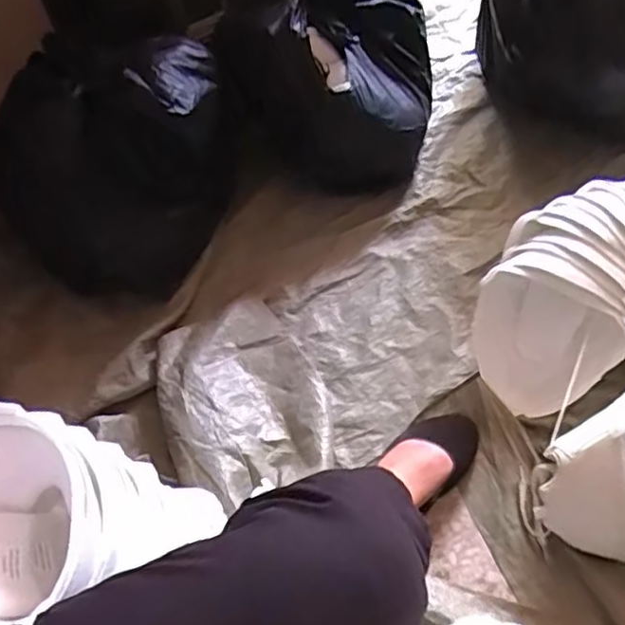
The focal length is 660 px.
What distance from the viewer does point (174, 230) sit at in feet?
3.496

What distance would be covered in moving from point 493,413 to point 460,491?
0.112 m

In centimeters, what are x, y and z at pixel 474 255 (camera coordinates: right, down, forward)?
(26.5, -9.3, 107.2)

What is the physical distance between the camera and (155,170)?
983 millimetres

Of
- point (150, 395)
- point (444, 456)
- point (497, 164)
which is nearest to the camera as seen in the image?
point (444, 456)

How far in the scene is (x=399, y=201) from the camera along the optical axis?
3.748 feet

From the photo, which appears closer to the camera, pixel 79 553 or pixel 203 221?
pixel 79 553

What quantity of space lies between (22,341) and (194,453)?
0.385m

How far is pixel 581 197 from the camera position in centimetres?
91.7

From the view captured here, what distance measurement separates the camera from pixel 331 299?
3.368ft

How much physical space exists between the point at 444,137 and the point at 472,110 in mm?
106

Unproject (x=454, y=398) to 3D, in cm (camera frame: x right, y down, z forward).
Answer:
(19.2, 11.6, 89.3)

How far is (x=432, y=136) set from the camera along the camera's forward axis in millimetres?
1235

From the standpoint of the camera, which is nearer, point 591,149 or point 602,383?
point 602,383

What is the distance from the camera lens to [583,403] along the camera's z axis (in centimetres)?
86.2

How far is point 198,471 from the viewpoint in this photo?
80.8cm

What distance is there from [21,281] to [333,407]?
55.5 centimetres

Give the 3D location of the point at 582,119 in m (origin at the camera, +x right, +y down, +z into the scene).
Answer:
(0.462, -0.329, 1.113)

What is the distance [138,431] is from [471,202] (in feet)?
2.187

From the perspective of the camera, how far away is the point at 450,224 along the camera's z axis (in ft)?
3.662

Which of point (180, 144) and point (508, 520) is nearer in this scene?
point (508, 520)

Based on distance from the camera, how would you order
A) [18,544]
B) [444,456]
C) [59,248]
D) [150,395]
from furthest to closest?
1. [59,248]
2. [150,395]
3. [444,456]
4. [18,544]

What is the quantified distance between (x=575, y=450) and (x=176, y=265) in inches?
26.64
